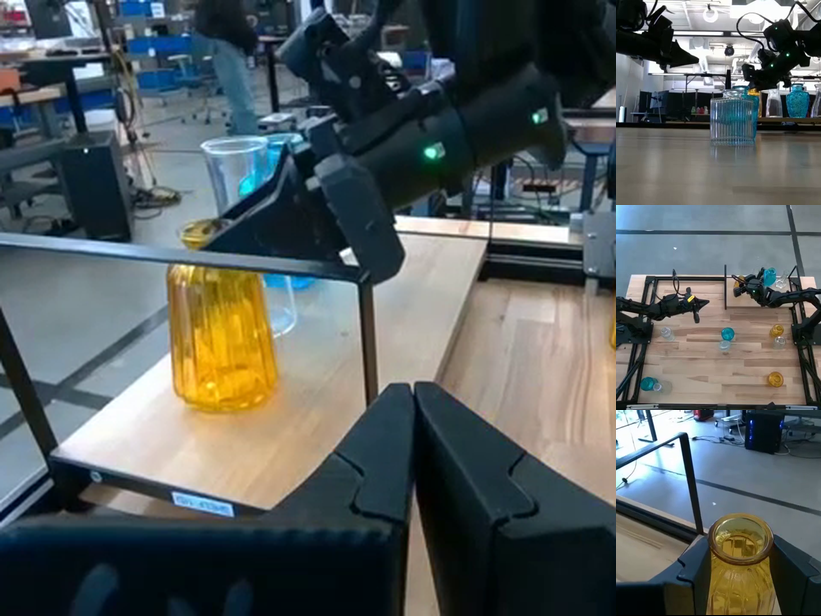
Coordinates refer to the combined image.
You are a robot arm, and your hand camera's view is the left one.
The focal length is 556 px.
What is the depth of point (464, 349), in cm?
48.8
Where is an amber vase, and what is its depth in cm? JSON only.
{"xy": [223, 334], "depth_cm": 33.8}
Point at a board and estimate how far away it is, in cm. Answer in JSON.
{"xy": [312, 426], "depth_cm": 33.7}
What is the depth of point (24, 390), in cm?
30.3
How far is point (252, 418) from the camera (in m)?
0.347
